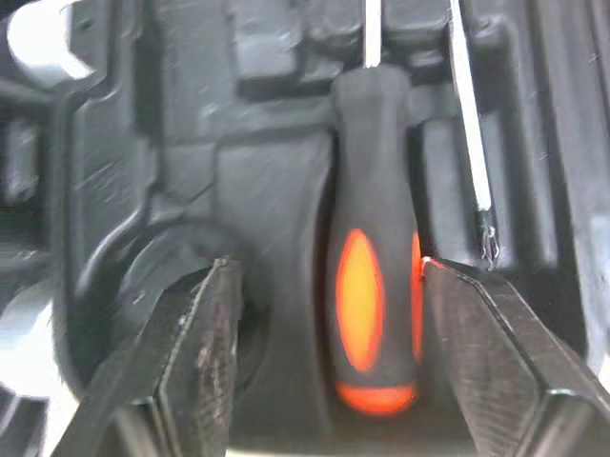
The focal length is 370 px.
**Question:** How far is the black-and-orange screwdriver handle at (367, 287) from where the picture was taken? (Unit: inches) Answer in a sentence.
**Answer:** The distance from the camera to the black-and-orange screwdriver handle at (367, 287) is 3.5 in.

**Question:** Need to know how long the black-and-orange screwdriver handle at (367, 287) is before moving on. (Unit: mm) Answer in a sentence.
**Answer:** The longest visible dimension of the black-and-orange screwdriver handle at (367, 287) is 86 mm.

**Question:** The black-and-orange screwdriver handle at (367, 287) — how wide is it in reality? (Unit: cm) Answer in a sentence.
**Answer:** The width across the black-and-orange screwdriver handle at (367, 287) works out to 2.1 cm.

